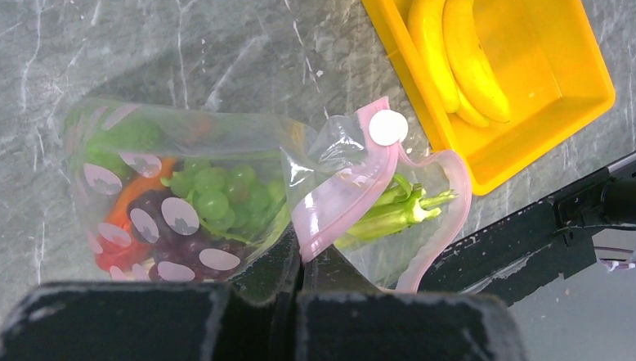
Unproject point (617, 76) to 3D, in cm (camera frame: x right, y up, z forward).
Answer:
(45.3, 15.7, 51.9)

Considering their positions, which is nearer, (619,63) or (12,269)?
(12,269)

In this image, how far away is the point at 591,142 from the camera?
509mm

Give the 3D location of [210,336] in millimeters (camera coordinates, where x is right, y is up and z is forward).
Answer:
(-10, -14, 32)

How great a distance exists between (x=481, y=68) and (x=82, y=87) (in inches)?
16.05

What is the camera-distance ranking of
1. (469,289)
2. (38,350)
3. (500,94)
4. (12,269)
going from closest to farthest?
1. (38,350)
2. (12,269)
3. (500,94)
4. (469,289)

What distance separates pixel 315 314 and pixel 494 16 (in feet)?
1.760

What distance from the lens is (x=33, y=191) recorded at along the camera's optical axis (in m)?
0.334

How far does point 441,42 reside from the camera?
0.374 m

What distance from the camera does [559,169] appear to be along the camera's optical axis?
49.5 cm

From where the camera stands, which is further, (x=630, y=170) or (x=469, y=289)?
(x=630, y=170)

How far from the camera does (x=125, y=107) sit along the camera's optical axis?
0.338m

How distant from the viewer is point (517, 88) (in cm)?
47.0

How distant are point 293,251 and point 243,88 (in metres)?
0.312

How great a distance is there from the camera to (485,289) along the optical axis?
0.461 m

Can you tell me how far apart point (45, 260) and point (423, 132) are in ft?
1.401

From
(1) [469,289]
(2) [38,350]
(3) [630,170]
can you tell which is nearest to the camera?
(2) [38,350]

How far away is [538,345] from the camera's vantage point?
48.9 cm

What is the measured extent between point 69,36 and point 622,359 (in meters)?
0.847

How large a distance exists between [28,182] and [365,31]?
1.255 ft

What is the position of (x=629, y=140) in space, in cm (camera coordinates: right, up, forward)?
(48.1, 6.2, 52.9)

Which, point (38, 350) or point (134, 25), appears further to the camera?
point (134, 25)

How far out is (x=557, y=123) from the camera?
1.446 ft
